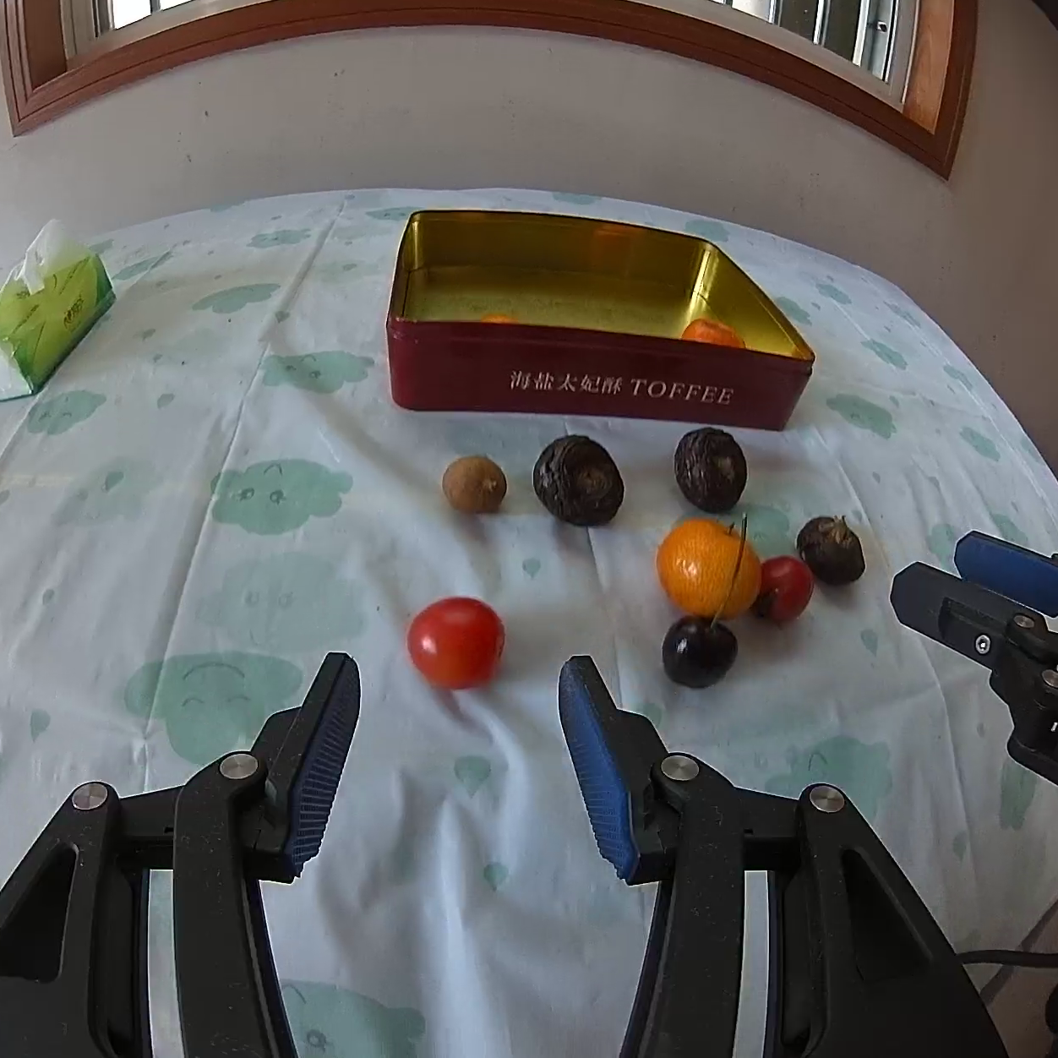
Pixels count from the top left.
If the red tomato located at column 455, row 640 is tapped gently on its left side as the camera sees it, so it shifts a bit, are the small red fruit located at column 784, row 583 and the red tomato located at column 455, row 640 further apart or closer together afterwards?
closer together

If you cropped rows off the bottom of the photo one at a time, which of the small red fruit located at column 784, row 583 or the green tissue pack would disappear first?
the small red fruit

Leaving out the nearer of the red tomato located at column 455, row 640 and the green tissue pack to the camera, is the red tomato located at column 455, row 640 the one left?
no

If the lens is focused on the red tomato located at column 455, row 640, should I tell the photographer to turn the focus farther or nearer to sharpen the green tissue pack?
farther

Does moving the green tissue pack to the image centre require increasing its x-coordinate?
yes

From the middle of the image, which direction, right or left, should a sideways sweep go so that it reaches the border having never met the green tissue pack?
right

